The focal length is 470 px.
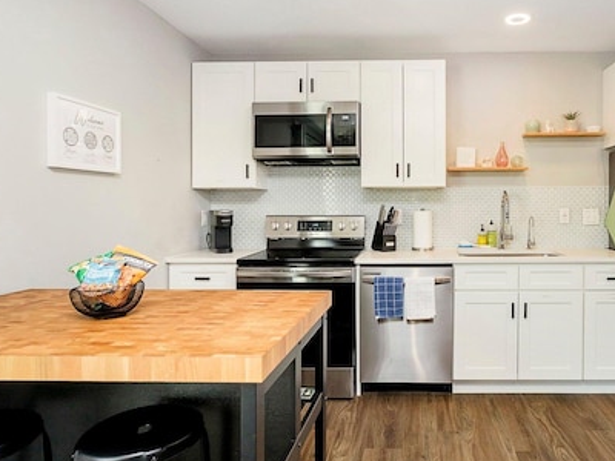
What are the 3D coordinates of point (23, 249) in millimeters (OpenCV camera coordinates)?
(-1144, 69, 2126)

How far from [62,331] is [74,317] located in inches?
7.1

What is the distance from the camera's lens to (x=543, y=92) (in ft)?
11.4

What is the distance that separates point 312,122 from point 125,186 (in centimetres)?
131

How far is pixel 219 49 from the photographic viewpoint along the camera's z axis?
3.79 m

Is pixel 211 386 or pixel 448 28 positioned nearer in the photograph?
pixel 211 386

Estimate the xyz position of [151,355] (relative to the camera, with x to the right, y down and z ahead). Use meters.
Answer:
(-0.33, 0.27, 1.12)

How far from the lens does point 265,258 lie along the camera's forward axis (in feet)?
10.7

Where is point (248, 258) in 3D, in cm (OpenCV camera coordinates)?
(-38, 18, 326)

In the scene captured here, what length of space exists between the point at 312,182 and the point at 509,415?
217 cm

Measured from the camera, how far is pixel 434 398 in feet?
10.2

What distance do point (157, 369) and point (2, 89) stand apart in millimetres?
1480

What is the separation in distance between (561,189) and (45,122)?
3.41 meters

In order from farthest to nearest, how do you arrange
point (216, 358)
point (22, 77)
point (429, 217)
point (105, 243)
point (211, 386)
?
point (429, 217), point (105, 243), point (22, 77), point (211, 386), point (216, 358)

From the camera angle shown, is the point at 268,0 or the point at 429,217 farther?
the point at 429,217

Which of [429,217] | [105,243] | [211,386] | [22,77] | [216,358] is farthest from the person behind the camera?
[429,217]

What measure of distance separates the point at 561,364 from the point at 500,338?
1.46 feet

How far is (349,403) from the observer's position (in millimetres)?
3130

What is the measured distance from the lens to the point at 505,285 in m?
3.02

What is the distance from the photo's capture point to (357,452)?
2502mm

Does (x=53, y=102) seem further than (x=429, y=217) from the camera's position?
No

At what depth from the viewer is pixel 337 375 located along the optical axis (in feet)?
10.4

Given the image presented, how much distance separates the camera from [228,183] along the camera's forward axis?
11.9ft
